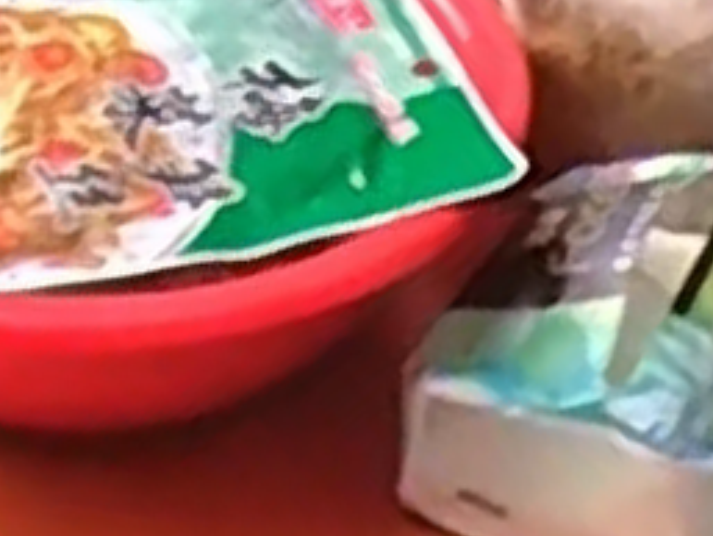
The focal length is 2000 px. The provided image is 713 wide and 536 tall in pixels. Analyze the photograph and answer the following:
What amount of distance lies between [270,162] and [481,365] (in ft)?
0.249

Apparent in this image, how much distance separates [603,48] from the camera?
0.606m

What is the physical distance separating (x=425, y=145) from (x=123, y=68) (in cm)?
8.2

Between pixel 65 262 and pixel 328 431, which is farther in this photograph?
pixel 328 431

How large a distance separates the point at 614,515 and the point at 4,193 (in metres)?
0.170

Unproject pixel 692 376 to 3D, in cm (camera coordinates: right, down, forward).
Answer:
(8.2, 2.7, 48.6)

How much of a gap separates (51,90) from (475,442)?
0.142m

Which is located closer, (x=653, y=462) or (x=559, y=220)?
(x=653, y=462)

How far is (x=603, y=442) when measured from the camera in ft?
1.586

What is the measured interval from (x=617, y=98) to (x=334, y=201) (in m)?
0.138

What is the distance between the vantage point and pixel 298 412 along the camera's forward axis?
547mm

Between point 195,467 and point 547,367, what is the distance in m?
0.101

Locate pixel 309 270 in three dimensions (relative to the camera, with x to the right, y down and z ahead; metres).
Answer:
(-0.012, 0.001, 0.496)

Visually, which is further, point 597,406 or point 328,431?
point 328,431

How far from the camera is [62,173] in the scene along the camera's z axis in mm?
504

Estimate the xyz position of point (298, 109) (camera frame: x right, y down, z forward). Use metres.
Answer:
(-0.015, -0.042, 0.533)

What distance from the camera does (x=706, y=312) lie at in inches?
19.63

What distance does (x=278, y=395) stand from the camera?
0.547 m

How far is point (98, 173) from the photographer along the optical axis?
50.5 cm

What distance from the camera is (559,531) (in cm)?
50.4

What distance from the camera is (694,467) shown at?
1.574ft
